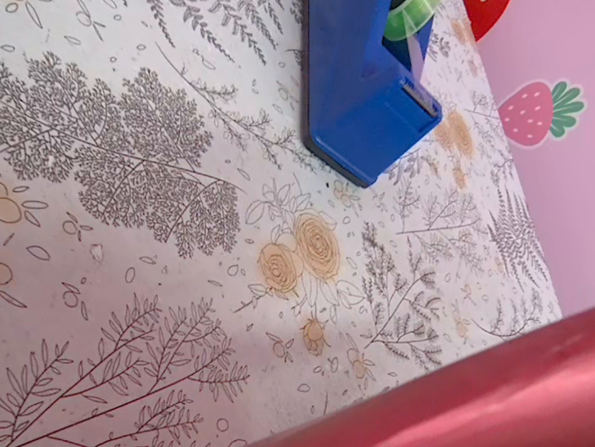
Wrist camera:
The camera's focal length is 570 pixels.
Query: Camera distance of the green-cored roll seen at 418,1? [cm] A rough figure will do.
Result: 39 centimeters
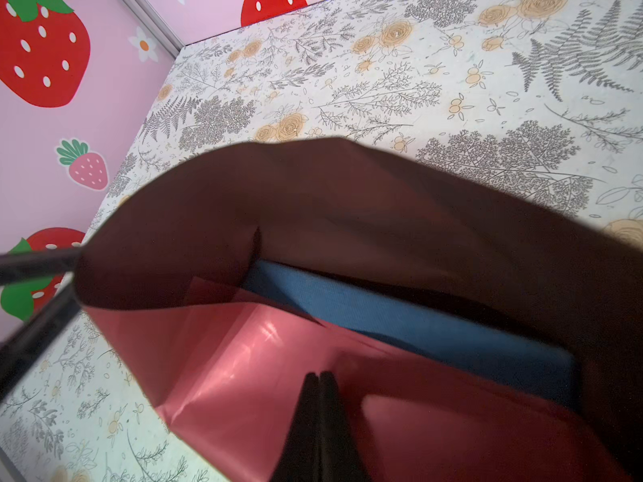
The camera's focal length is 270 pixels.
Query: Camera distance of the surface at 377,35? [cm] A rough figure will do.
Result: 35 centimeters
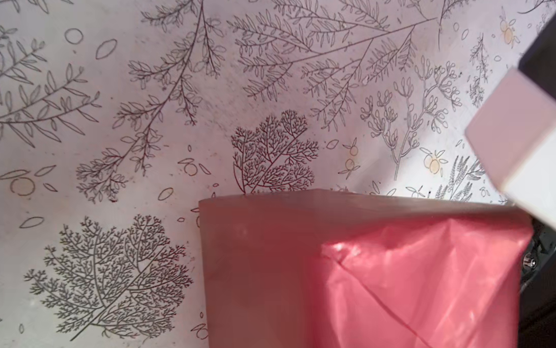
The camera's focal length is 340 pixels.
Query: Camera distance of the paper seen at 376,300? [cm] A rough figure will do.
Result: 7 centimeters
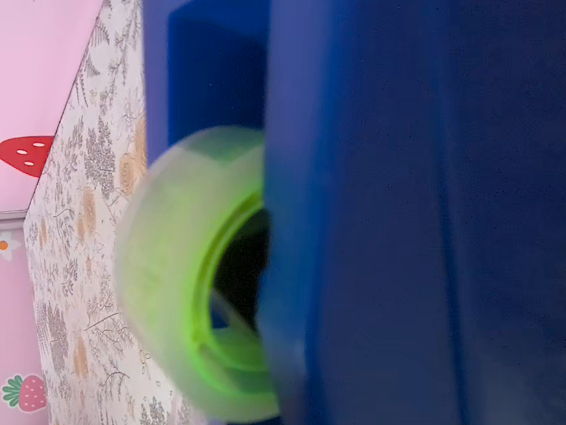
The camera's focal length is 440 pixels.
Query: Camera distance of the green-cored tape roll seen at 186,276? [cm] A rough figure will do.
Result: 6 centimeters
